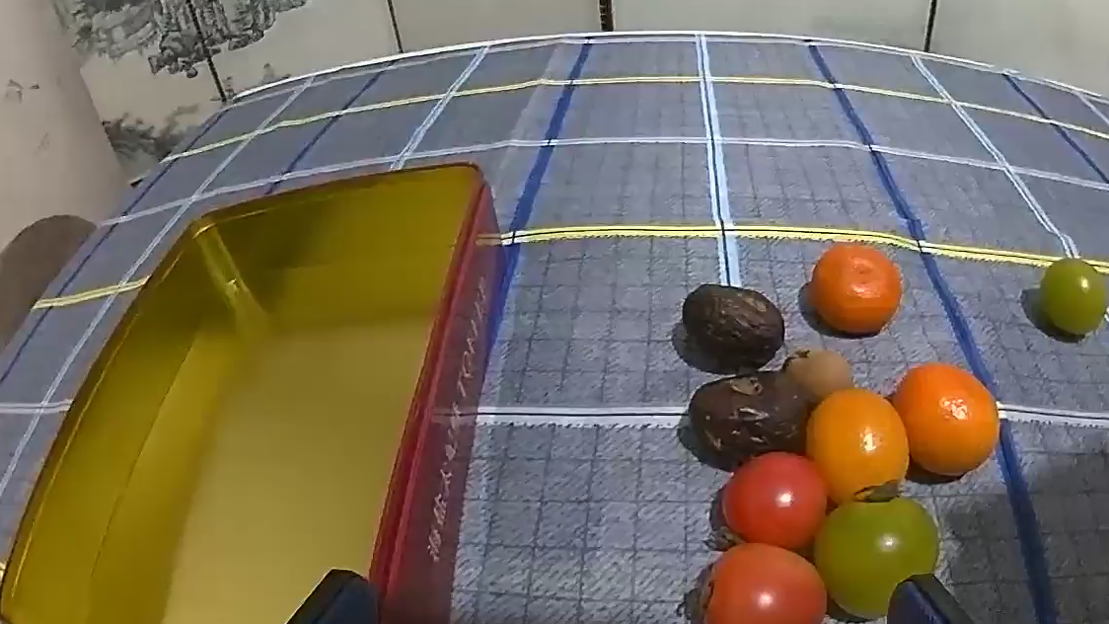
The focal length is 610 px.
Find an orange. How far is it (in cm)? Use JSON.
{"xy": [948, 413], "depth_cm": 17.7}
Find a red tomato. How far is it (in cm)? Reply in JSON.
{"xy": [773, 503], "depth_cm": 16.8}
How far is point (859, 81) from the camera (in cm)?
42.1
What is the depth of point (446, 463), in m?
0.184
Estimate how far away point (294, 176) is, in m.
0.375
